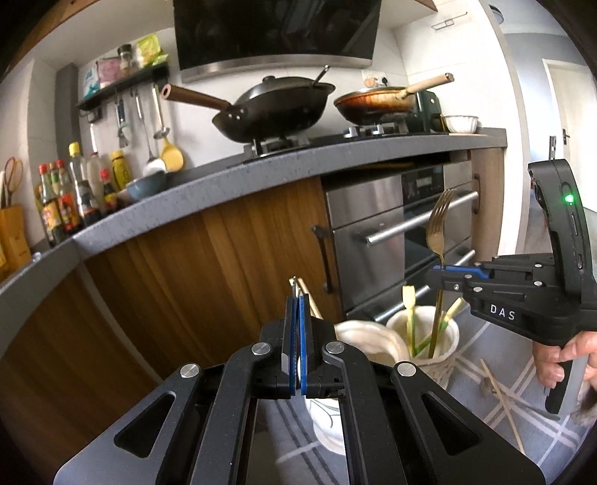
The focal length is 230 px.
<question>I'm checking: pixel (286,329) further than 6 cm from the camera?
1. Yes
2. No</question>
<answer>1.</answer>
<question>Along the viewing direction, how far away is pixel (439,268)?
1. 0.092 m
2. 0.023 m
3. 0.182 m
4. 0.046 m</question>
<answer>3.</answer>
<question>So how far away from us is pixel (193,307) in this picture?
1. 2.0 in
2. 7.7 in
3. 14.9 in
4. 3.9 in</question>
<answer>3.</answer>
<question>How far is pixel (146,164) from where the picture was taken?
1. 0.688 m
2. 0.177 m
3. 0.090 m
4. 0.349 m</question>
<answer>1.</answer>
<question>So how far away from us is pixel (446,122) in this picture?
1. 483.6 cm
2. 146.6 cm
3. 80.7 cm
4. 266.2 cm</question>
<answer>3.</answer>
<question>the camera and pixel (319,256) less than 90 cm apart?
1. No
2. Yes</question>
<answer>2.</answer>
